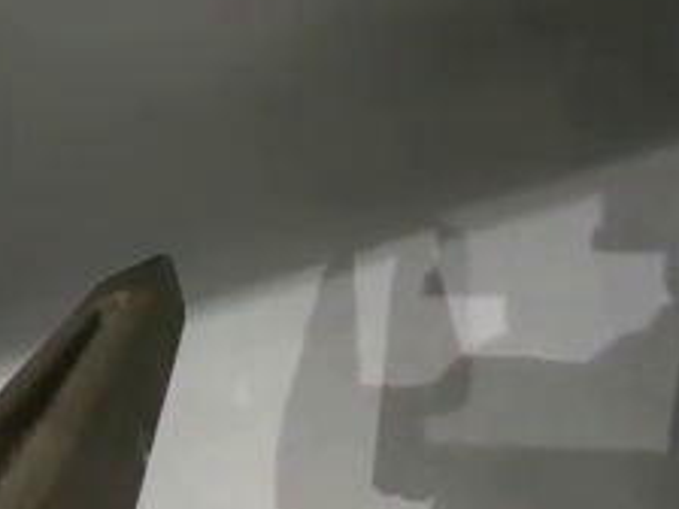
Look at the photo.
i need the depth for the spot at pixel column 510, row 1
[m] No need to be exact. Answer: ~0.25 m
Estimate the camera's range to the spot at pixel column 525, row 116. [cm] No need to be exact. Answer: ~24 cm
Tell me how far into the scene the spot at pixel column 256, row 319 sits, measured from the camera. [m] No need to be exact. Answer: ~0.25 m
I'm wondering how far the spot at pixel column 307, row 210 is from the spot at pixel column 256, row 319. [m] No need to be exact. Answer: ~0.03 m
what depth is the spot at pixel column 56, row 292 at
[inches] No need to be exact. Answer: ~11 in
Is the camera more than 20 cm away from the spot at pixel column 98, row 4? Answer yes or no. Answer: Yes
